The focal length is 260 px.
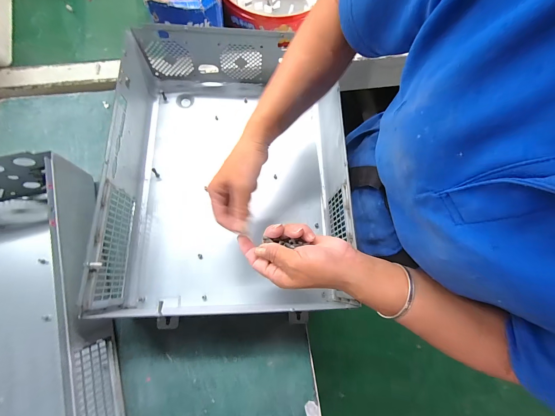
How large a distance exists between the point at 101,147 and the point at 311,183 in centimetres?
38.8

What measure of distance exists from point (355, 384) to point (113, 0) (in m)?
1.456

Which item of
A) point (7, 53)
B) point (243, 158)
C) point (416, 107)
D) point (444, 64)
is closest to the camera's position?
point (444, 64)

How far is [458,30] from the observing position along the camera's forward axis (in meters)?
0.171

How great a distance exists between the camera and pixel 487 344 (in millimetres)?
250

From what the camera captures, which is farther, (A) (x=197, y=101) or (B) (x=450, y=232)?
(A) (x=197, y=101)

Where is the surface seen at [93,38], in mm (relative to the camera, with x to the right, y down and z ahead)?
(-379, -349, 526)

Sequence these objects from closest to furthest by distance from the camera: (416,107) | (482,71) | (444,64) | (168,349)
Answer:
(482,71)
(444,64)
(416,107)
(168,349)

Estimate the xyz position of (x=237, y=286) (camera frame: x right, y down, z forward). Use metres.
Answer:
(-0.064, 0.126, 0.411)

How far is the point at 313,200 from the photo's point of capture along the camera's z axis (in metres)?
0.453

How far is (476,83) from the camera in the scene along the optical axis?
0.161m

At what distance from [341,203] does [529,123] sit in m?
0.228

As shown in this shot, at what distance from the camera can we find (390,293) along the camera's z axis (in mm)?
258

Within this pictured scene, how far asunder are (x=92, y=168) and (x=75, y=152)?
0.052 m

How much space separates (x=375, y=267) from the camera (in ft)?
0.880

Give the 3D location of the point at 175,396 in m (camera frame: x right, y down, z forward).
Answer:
(-0.149, 0.275, 0.374)

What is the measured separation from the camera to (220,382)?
37.7 cm

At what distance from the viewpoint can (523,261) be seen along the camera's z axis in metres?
0.167

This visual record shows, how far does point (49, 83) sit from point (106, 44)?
13.1 cm

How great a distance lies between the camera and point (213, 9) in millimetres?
446

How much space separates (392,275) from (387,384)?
1117 mm

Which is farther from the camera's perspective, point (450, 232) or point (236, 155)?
point (236, 155)

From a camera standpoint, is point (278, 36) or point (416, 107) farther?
point (278, 36)
